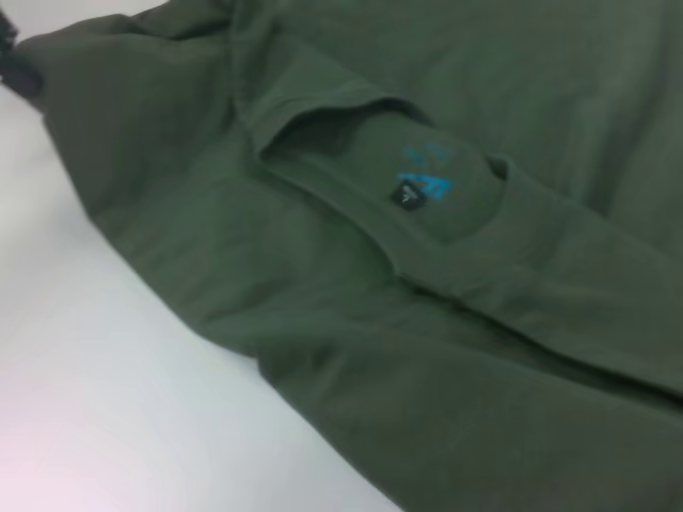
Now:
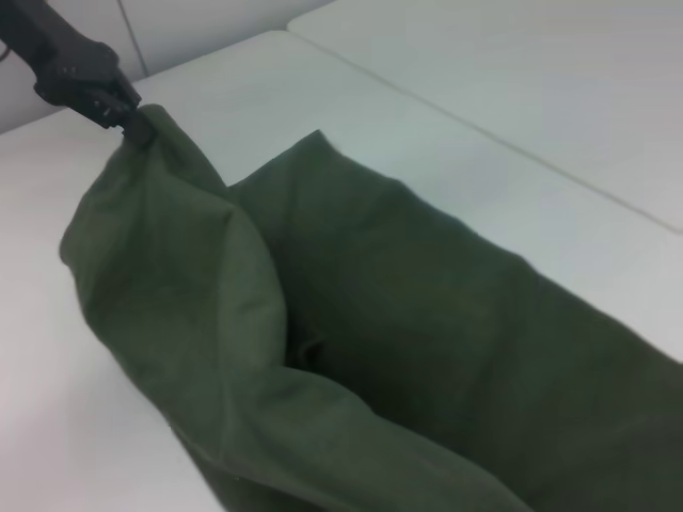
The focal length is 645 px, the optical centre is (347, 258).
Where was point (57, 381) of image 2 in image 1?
out of view
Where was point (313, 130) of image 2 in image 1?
out of view
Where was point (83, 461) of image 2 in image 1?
out of view
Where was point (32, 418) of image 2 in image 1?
out of view
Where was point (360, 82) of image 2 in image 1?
out of view
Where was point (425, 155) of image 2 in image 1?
out of view
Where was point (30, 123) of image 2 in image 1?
out of view
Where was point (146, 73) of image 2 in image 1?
out of view
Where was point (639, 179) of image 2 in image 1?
out of view
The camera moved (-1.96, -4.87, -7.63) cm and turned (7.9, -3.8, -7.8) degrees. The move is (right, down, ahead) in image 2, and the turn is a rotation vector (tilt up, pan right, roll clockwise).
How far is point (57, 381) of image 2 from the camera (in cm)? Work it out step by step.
In image 1: out of view, so can't triangulate
Estimated depth ≈ 46.9 cm
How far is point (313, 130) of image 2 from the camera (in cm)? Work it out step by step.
In image 1: out of view, so can't triangulate
Estimated depth ≈ 68.2 cm
